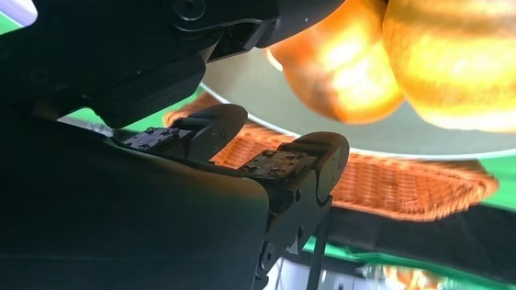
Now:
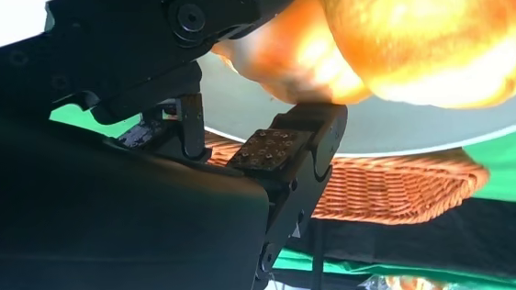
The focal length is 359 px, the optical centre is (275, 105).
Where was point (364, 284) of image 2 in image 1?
[361, 269]
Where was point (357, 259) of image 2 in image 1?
[359, 245]
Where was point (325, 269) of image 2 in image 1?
[326, 251]
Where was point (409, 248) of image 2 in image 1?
[411, 241]
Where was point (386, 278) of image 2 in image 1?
[383, 266]
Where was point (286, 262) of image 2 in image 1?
hidden
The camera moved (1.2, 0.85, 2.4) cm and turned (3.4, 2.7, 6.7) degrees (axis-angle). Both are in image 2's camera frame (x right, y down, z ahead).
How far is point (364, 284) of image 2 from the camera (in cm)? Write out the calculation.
Same point in image 1: (361, 269)
Lens distortion: small
Without the rotation = (361, 269) rotated by (-3.4, -2.7, -6.7) degrees = (366, 283)
Shift in x = 366 − 364 = 2 px, too small to triangulate
Estimated depth ≈ 97.2 cm
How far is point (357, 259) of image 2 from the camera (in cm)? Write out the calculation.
Same point in image 1: (359, 245)
Lens distortion: small
Without the rotation = (359, 245) rotated by (-3.4, -2.7, -6.7) degrees = (360, 258)
Shift in x = 360 − 357 = 3 px, too small to triangulate
Estimated depth ≈ 80.3 cm
